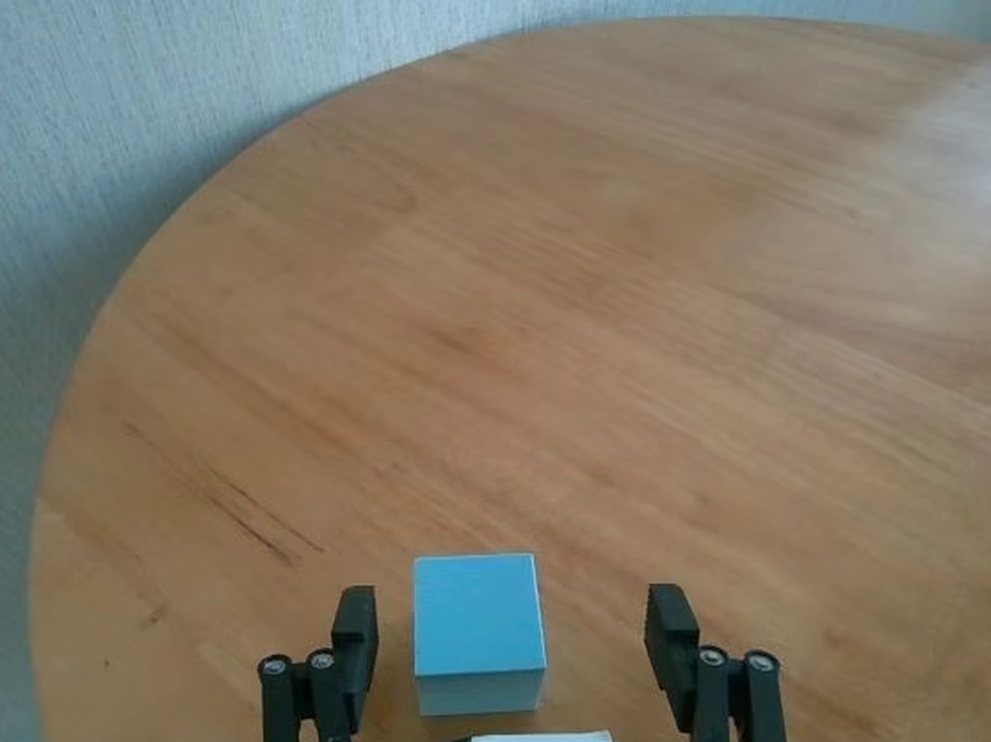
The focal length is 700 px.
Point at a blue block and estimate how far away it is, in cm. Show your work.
Position in the image: (479, 625)
Edge pixels: (476, 555), (482, 713)
Span in pixels = √((482 - 476)² + (713 - 555)²) = 158 px
True span ≈ 4.0 cm
Depth = focal length · true span / span in pixels = 700 · 4.0 / 158 = 17.7 cm
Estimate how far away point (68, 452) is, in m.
0.237
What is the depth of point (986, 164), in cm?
33.9
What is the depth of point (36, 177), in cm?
33.8
